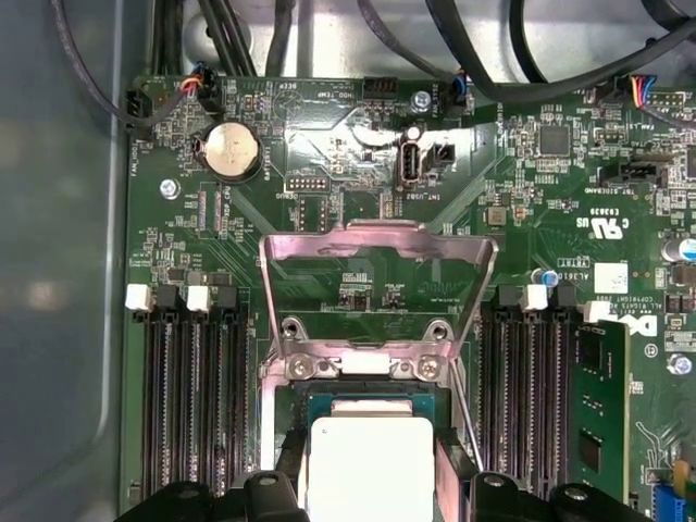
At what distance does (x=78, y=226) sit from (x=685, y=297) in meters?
0.220

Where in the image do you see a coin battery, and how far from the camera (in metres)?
(235,149), 0.159 metres

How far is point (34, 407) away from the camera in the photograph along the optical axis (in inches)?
4.68

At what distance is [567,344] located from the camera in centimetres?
15.9

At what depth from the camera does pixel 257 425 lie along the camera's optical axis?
0.527 ft

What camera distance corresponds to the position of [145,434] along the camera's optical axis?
15.9cm

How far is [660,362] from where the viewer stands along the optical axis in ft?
0.542

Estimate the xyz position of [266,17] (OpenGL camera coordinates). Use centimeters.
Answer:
(-3.4, 10.7, -18.3)

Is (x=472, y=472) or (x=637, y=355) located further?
(x=637, y=355)

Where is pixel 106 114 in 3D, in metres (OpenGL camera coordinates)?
(-0.086, 0.054, -0.152)

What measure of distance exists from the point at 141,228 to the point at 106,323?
3.7 cm

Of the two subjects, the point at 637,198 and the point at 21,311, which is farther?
the point at 637,198

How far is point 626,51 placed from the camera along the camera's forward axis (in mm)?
182

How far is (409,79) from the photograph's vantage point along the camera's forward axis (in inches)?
6.57

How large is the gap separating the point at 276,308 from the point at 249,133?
6.6 cm

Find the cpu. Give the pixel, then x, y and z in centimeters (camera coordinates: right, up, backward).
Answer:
(370,469), at (0.8, -6.6, -14.0)

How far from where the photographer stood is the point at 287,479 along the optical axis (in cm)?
10.2

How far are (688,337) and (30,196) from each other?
0.230 meters

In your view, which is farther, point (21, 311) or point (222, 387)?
point (222, 387)
